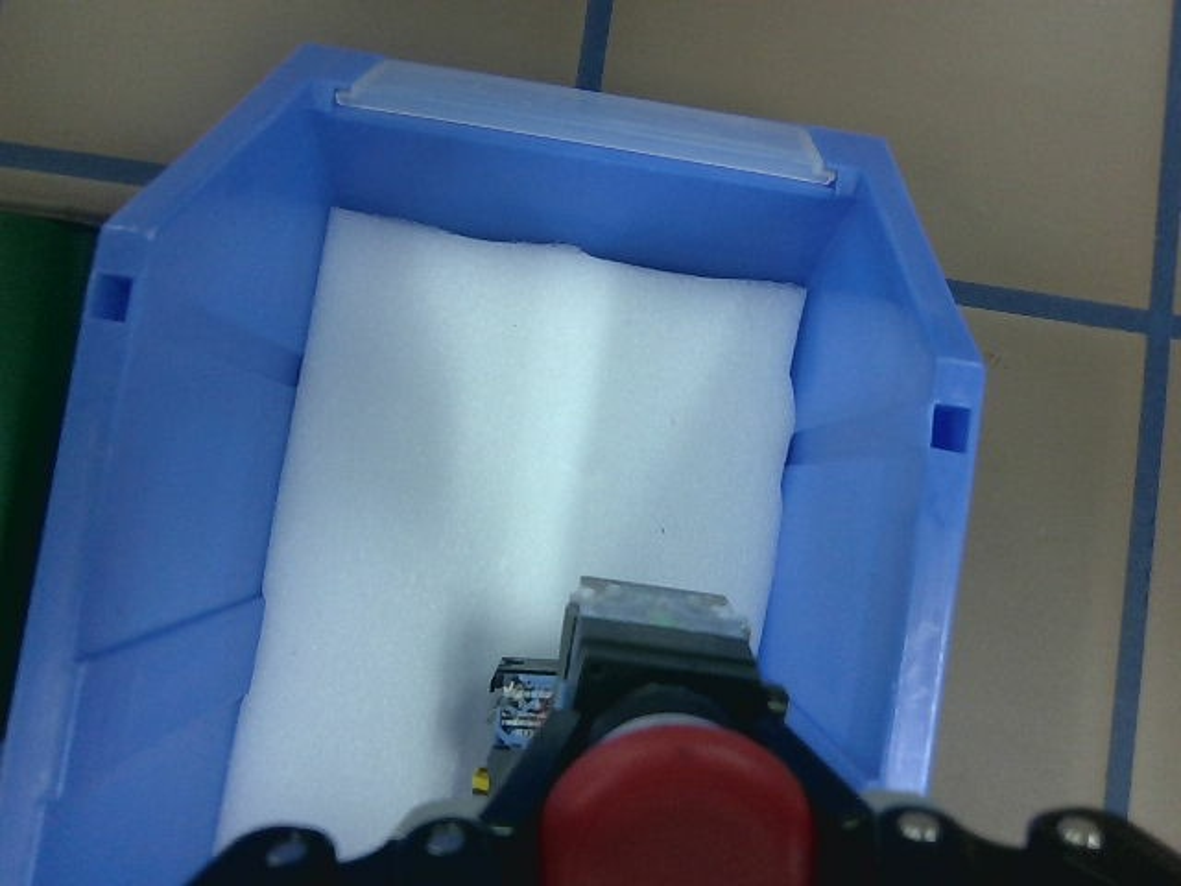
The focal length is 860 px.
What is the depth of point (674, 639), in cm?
16.0
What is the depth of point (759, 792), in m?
0.115
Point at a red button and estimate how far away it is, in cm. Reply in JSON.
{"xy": [667, 803], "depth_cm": 11.3}
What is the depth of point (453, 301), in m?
0.301
